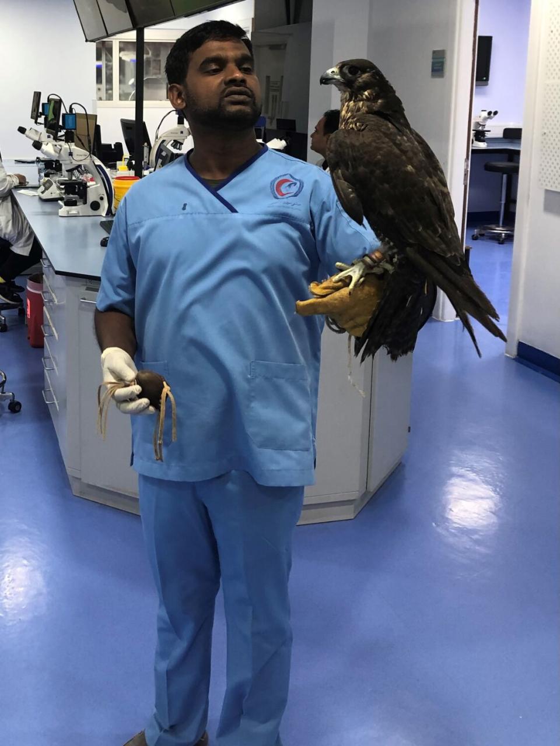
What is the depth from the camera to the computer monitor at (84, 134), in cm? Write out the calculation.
Edge pixels: (87, 113), (84, 149)
True span parallel to the image plane ≈ 24.0 cm
Apparent span = √((87 − 84)² + (149 − 113)²) = 36 px
Focal length ≈ 800 px
Distance = focal length × true span ÷ apparent span = 800 × 24.0 ÷ 36 = 533.3 cm
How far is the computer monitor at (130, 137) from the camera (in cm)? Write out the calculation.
Edge pixels: (123, 119), (132, 154)
True span parallel to the image plane ≈ 24.7 cm
Apparent span = √((132 − 123)² + (154 − 119)²) = 36 px
Distance = focal length × true span ÷ apparent span = 800 × 24.7 ÷ 36 = 548.9 cm
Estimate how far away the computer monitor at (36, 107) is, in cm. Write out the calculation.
Edge pixels: (38, 91), (34, 122)
True span parallel to the image plane ≈ 23.3 cm
Apparent span = √((38 − 34)² + (122 − 91)²) = 31 px
Distance = focal length × true span ÷ apparent span = 800 × 23.3 ÷ 31 = 601.3 cm
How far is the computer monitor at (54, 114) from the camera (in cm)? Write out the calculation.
Edge pixels: (55, 96), (53, 137)
True span parallel to the image plane ≈ 27.7 cm
Apparent span = √((55 − 53)² + (137 − 96)²) = 41 px
Distance = focal length × true span ÷ apparent span = 800 × 27.7 ÷ 41 = 540.5 cm
